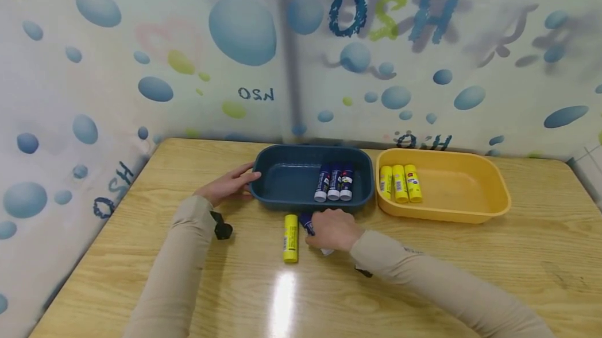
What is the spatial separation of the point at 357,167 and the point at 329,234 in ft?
0.80

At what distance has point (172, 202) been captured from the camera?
0.61 metres

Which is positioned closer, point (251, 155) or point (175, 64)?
point (175, 64)

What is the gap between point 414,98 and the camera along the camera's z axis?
1.842 feet

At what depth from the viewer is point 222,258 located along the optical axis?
0.51 metres

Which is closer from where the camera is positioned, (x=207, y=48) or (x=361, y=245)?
(x=361, y=245)

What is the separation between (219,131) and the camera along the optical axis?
0.70m

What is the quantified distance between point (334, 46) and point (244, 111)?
10.21 inches

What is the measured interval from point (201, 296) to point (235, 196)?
21.5 centimetres

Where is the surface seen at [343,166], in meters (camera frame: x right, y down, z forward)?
(0.097, -0.007, 0.613)

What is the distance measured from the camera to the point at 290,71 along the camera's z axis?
0.53 meters

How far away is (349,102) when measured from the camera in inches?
23.41

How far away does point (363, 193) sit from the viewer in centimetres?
57.3

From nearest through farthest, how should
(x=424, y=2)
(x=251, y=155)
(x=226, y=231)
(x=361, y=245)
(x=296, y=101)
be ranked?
(x=361, y=245), (x=424, y=2), (x=226, y=231), (x=296, y=101), (x=251, y=155)

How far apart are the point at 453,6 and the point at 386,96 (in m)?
0.20

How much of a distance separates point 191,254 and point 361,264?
24.1 centimetres

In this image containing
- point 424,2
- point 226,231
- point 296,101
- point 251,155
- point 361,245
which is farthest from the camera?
point 251,155

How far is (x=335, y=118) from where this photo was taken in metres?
0.64

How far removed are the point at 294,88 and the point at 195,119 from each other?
27.0 centimetres

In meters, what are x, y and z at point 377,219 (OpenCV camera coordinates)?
(0.155, 0.113, 0.546)

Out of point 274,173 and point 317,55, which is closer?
point 317,55

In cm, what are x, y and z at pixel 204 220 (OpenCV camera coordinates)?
(-15.6, 9.2, 44.6)

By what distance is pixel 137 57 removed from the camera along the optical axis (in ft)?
1.76
